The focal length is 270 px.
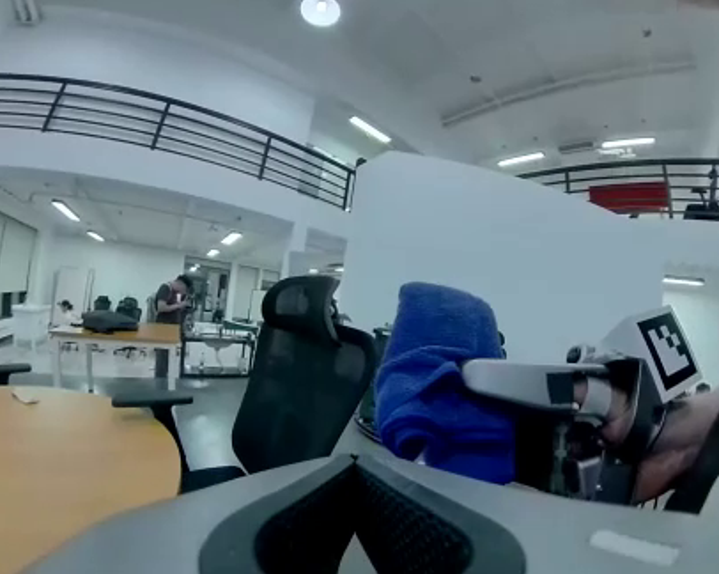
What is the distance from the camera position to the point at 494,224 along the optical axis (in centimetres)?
257.6

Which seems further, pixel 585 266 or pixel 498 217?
pixel 498 217

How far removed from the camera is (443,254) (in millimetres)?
3021

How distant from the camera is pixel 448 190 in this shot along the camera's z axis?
10.090 ft

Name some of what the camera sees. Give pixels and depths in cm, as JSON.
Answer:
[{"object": "cloth", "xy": [436, 378], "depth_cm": 16.2}]

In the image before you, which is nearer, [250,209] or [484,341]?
[484,341]

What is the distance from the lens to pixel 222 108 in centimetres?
337.0

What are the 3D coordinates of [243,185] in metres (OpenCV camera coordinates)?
(-1.602, -1.462, 3.521)

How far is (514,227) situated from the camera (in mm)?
2412

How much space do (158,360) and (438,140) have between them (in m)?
7.16

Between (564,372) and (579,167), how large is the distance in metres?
4.54

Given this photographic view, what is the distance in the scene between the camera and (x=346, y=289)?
4342mm

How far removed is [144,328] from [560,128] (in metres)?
8.11

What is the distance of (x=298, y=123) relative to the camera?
4205 mm

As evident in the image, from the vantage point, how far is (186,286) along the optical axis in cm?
322.7

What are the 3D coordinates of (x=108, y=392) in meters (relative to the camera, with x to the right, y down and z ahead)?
(-2.605, 1.001, 1.986)

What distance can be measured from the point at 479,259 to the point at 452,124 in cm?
508.8

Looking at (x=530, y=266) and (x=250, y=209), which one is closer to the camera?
(x=530, y=266)
